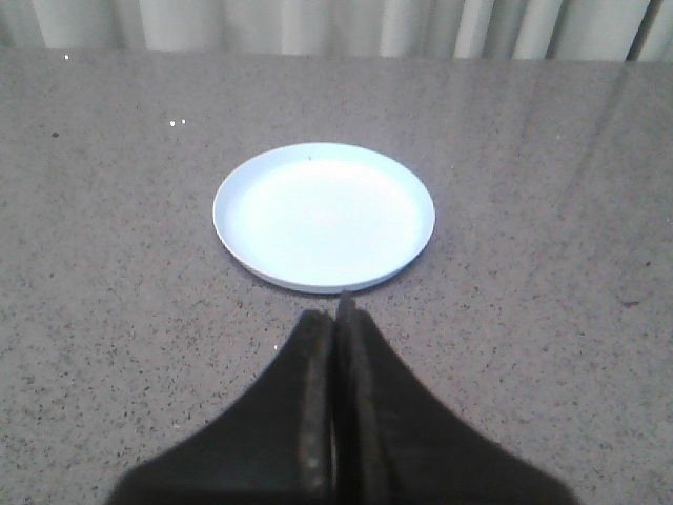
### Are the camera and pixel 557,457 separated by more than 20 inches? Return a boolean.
False

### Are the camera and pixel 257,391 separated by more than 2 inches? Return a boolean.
True

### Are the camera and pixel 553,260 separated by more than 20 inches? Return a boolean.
False

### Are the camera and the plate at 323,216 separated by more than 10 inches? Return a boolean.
True

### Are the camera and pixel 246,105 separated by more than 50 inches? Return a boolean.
False

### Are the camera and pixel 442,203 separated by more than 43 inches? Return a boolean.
False

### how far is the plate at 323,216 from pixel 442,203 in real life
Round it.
4 inches

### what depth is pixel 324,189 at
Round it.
19 inches

